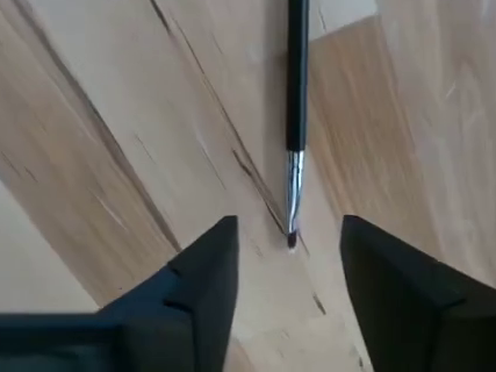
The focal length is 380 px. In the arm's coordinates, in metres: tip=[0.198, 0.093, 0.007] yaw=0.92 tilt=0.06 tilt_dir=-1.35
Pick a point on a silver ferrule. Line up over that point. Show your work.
Silver ferrule: at (294, 156)
Where the gripper would land: (293, 193)
Error right in the picture ≈ -0.001 m
Error up in the picture ≈ 0.014 m
Picture right, in the arm's axes = (cos(yaw), sin(yaw)) = (cos(0.92), sin(0.92)) = (0.606, 0.796)
Picture up, in the arm's axes = (-sin(yaw), cos(yaw)) = (-0.796, 0.606)
Move = error right × picture right + error up × picture up = -0.001 × (0.606, 0.796) + 0.014 × (-0.796, 0.606) = (-0.012, 0.008) m
Goal = tip + move = (0.198, 0.093) + (-0.012, 0.008) = (0.186, 0.101) m
Distance to move = √((-0.012)² + 0.008²) = 0.014 m
Lined up already (within 0.02 m)? 0.014 < 0.02, so yes
